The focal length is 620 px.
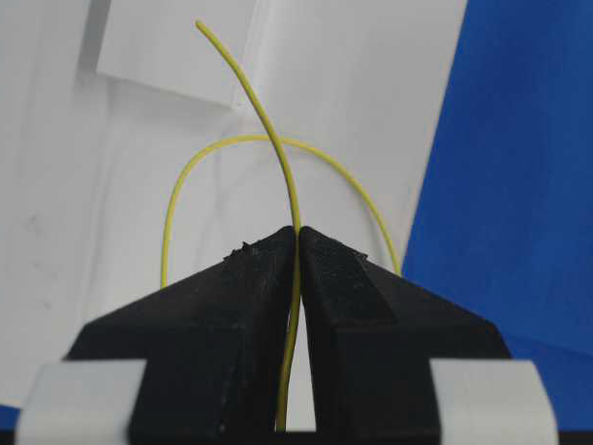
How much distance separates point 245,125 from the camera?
0.909 ft

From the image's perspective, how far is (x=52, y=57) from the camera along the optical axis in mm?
265

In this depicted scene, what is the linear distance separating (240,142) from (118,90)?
5.8 cm

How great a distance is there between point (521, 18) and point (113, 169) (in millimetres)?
199

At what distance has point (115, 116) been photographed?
27.0 cm

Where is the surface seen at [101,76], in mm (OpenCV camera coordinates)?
(-85, -64, 267)

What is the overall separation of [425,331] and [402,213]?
217 millimetres

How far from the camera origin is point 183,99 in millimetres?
271

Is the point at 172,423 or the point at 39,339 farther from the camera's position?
the point at 39,339

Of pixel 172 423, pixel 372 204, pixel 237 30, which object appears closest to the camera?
pixel 172 423

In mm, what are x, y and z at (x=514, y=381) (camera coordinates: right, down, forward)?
(23, 17, 66)

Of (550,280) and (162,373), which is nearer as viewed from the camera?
(162,373)

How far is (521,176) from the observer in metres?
0.294

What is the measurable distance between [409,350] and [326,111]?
21.8cm

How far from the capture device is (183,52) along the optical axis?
24.9cm

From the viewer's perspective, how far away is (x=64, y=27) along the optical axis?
264 millimetres

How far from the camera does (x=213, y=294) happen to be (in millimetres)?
91

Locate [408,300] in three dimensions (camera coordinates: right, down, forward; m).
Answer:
(0.017, 0.012, 0.092)

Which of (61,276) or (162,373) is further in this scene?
(61,276)

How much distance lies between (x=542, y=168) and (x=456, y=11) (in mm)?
84

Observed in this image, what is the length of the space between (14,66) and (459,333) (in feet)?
0.821

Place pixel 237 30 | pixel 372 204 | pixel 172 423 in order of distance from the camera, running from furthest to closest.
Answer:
1. pixel 372 204
2. pixel 237 30
3. pixel 172 423

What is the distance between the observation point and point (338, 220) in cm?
28.4
